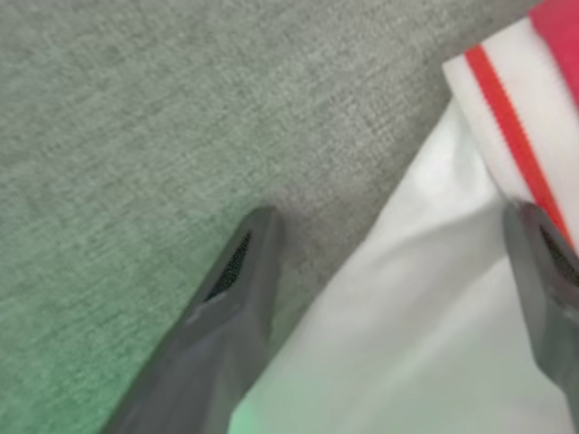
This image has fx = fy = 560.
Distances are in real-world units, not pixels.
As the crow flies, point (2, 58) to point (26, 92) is 0.7 centimetres.
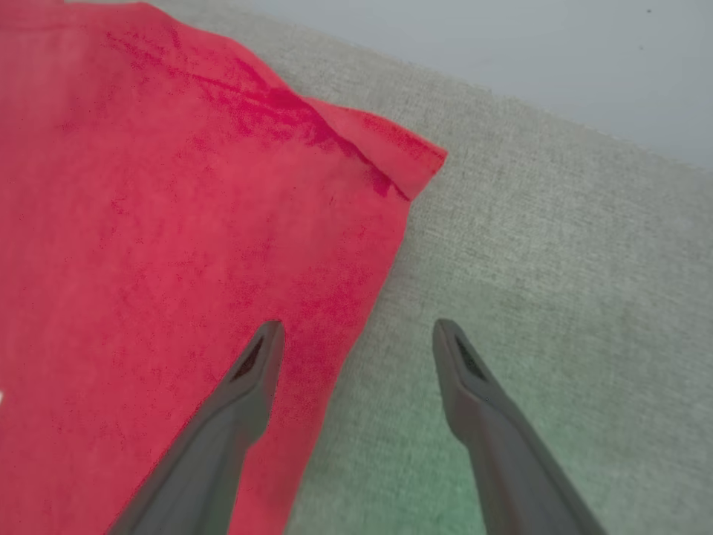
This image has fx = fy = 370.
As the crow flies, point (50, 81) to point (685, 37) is 33.9 centimetres.
